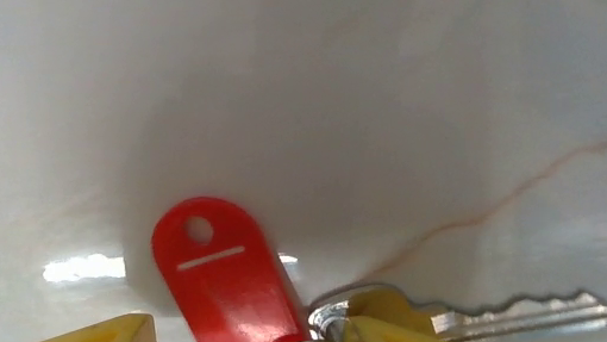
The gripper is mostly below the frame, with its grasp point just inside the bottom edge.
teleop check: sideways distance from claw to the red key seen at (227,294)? My estimate is 4 mm left.
